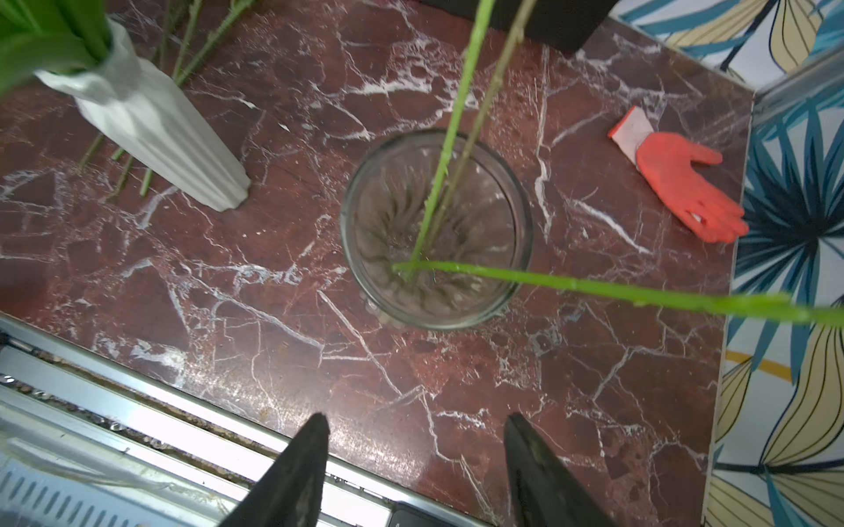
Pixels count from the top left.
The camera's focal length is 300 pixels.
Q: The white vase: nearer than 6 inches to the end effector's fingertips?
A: No.
